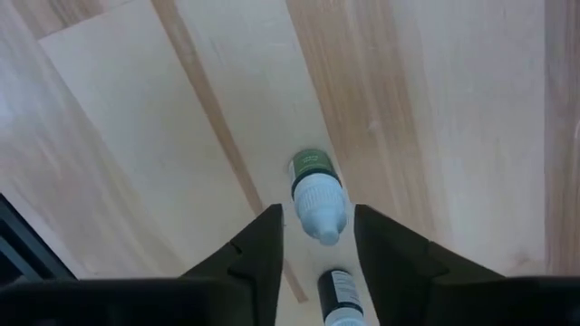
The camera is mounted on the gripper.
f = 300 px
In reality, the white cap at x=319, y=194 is 0.017 m wide.
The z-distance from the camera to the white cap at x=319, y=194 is 0.105 m.
